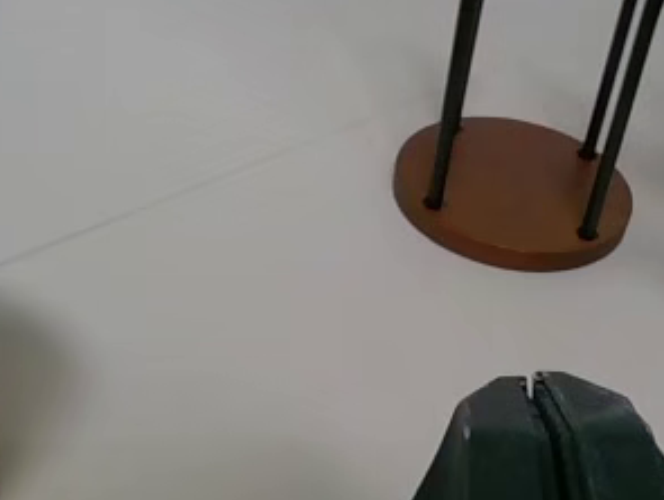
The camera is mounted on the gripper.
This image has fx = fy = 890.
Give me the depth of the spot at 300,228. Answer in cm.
36.5 centimeters
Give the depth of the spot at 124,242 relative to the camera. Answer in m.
0.353 meters
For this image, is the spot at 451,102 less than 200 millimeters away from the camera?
no
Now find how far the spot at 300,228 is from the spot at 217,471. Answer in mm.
123 millimeters
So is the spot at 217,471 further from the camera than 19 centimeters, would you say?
yes
